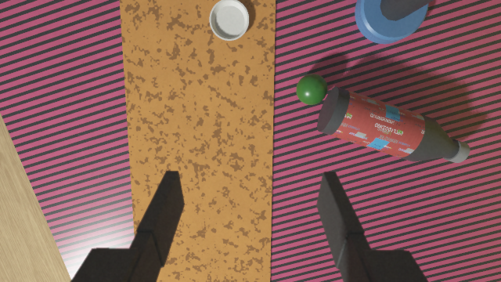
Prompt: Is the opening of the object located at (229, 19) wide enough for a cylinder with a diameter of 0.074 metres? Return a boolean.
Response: False

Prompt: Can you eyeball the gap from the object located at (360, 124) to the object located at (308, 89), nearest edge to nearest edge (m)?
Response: 0.006

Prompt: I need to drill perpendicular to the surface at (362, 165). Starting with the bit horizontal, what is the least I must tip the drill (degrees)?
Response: 90

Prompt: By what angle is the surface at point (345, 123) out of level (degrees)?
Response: 22

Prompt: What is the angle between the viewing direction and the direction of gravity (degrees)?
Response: 8

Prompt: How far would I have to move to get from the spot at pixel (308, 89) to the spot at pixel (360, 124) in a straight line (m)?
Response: 0.079

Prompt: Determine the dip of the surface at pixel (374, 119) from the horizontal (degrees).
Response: 7

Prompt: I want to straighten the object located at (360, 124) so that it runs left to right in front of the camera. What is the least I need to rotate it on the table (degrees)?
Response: 18

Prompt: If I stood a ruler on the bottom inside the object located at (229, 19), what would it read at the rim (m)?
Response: 0.007

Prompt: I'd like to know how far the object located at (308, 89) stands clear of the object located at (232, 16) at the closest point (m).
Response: 0.102

